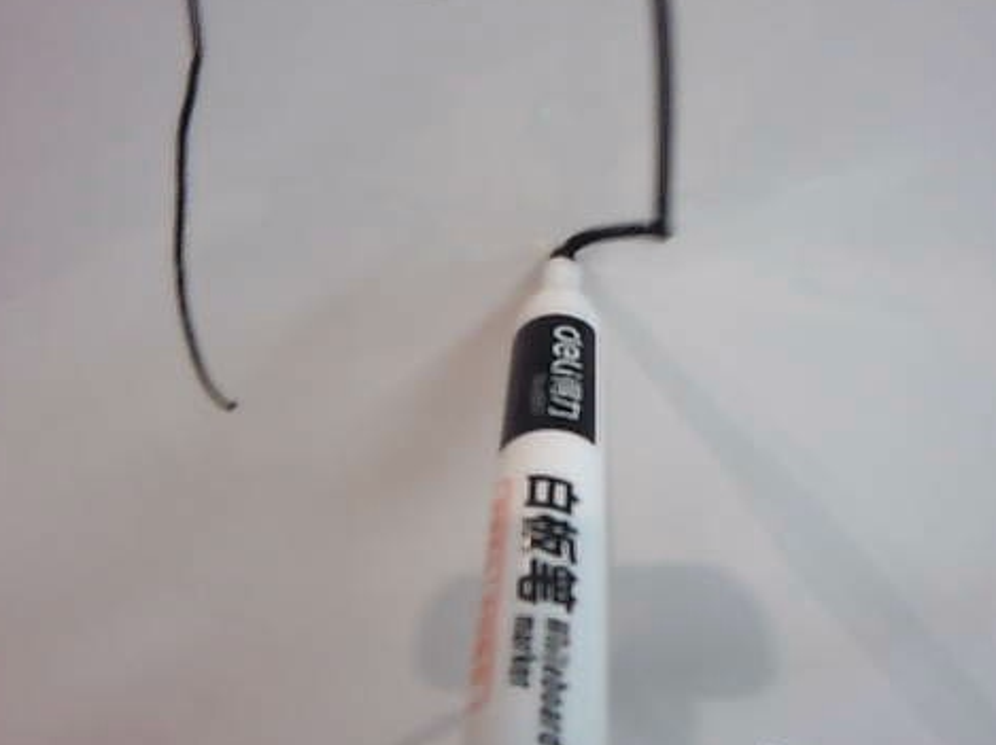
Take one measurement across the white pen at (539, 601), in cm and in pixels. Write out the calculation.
Real size ≈ 1.5 cm
Opposite edges: (482, 599), (607, 605)
Apparent size = √((607 - 482)² + (605 - 599)²) = 125 px
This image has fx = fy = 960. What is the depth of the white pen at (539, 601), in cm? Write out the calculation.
Depth = focal length · real size / apparent size = 960 · 1.5 / 125 = 11.5 cm
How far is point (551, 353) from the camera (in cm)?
14.7
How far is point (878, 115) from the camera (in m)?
0.143
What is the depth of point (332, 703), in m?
0.283
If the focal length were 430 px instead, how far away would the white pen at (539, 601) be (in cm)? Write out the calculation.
Depth = focal length · real size / apparent size = 430 · 1.5 / 125 = 5.2 cm
